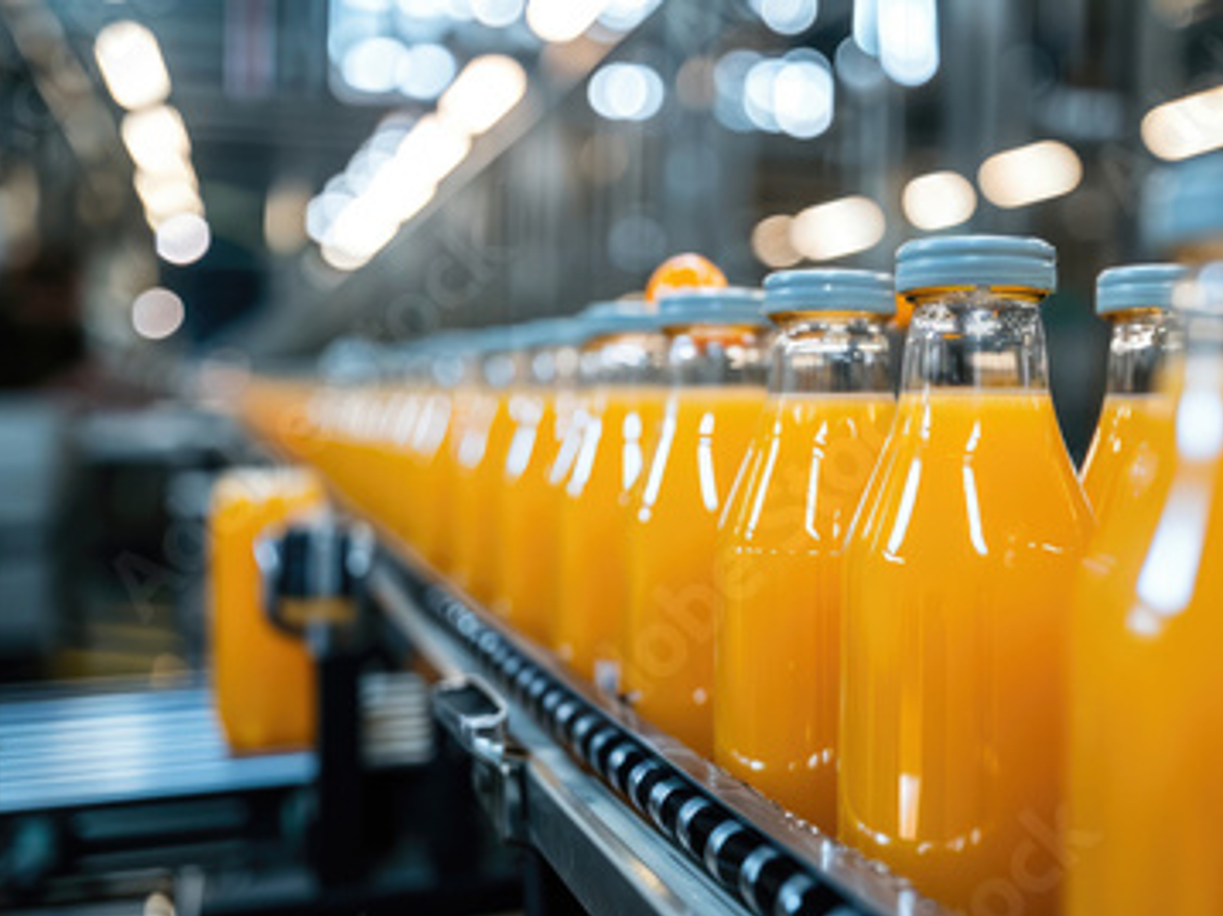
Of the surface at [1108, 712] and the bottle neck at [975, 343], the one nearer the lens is the surface at [1108, 712].
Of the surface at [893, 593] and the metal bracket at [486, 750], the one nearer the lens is the surface at [893, 593].
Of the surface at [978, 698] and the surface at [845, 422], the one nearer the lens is the surface at [978, 698].
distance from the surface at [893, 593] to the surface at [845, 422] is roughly 3.9 in
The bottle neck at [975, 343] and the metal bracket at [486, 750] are 11.1 in apart.
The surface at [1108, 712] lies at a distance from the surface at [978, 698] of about 2.4 in.
